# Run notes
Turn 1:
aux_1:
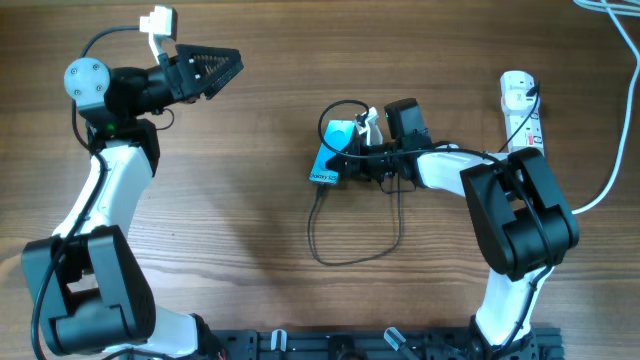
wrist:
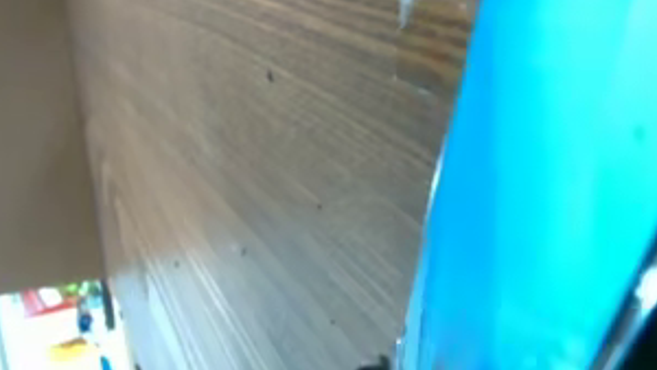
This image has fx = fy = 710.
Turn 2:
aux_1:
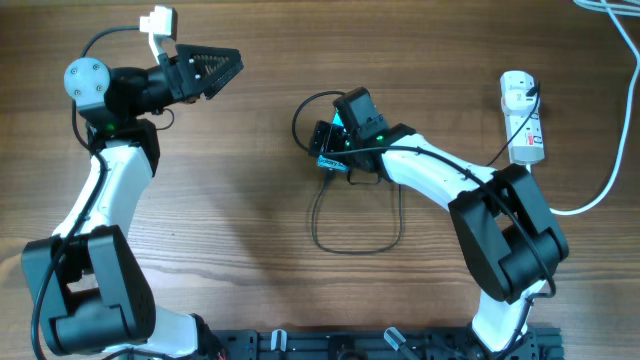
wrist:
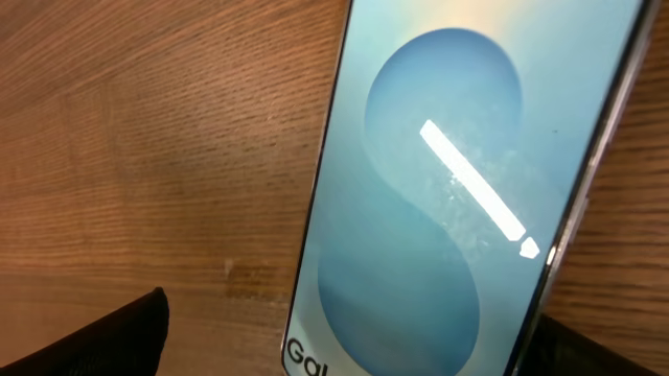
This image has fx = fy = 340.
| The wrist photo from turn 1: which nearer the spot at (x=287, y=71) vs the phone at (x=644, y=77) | The phone at (x=644, y=77) |
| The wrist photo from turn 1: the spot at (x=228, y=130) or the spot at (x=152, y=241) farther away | The spot at (x=152, y=241) |
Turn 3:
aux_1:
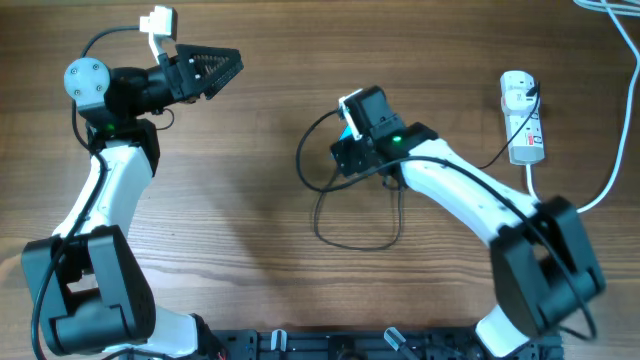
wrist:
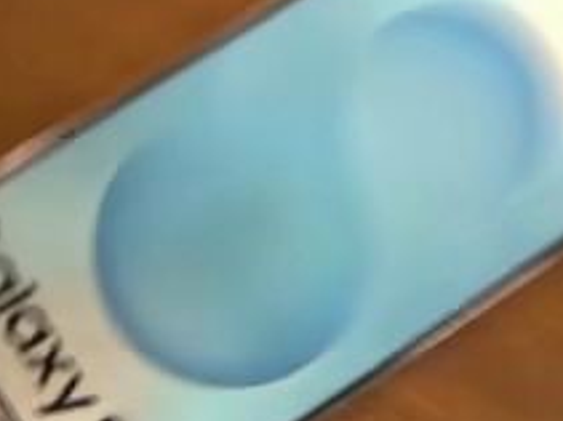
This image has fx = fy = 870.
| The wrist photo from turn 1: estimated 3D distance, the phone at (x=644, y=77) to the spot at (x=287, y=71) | 14.1 cm |
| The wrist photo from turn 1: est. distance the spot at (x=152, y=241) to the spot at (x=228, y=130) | 25.6 cm |
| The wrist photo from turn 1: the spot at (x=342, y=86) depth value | 16.1 cm |
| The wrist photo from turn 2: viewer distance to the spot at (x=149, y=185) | 15.9 cm |
